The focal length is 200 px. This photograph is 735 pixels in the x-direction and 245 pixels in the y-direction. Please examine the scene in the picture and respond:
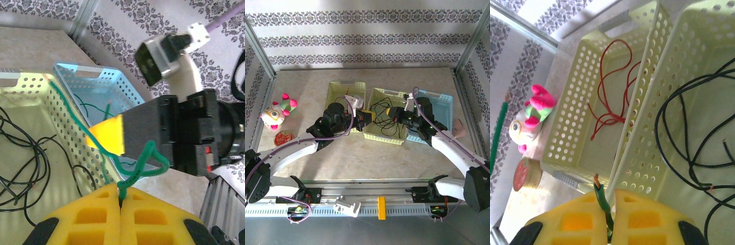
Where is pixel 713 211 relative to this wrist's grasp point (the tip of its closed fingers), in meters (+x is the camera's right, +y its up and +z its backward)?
(0.109, -0.058, -0.120)

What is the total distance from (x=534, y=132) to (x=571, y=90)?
0.250m

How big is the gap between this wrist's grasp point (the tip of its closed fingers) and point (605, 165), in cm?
28.2

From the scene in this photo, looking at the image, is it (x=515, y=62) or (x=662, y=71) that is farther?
(x=515, y=62)

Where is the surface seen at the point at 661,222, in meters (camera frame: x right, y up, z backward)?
(0.016, -0.032, -0.064)

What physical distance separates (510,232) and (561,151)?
35.8 cm

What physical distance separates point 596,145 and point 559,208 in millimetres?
337

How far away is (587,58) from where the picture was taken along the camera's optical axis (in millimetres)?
444

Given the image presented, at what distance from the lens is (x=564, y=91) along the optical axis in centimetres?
41.3

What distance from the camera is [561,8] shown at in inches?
25.11

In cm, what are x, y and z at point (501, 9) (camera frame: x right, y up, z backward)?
(-38.7, 39.3, -68.3)

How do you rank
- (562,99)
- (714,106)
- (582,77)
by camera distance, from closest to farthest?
(714,106)
(562,99)
(582,77)

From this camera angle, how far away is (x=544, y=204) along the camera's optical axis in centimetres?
48.5

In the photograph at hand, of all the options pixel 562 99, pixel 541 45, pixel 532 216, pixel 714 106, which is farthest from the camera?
pixel 541 45

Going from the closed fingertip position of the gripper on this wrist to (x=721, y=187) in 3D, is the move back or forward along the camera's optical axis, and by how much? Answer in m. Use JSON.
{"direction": "forward", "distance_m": 0.129}

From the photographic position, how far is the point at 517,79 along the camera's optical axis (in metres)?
0.742

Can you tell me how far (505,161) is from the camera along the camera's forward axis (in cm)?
71.2

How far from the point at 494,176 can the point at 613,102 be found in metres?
0.550

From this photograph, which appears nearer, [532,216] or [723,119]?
[723,119]

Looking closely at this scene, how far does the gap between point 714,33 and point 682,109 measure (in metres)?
0.105

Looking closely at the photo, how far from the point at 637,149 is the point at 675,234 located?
187 mm

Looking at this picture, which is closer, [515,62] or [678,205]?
[678,205]

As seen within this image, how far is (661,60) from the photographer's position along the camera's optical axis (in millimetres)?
243

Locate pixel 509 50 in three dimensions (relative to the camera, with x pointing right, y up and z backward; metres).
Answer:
(-0.381, 0.266, -0.723)

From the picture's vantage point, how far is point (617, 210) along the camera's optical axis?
0.232 ft

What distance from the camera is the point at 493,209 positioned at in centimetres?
68.1

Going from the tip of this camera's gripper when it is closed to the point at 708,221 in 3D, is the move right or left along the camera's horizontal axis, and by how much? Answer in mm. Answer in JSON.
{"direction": "right", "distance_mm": 102}
